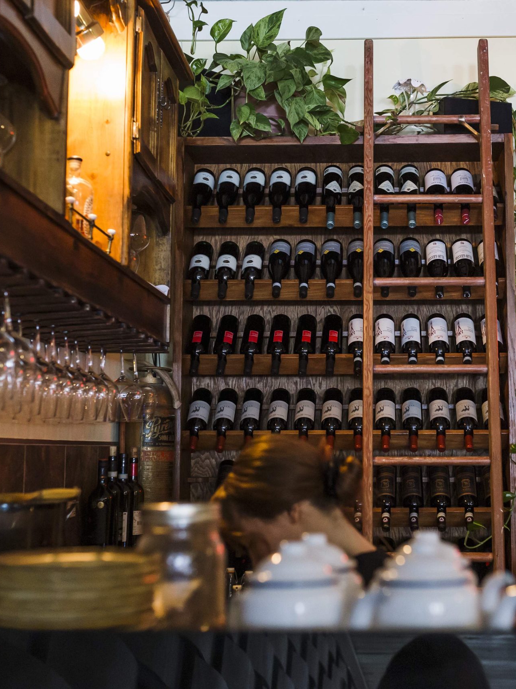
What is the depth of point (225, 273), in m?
3.594
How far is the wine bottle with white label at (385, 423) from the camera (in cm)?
349.2
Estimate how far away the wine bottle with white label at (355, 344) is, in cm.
357.6
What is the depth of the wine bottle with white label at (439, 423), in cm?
348.8
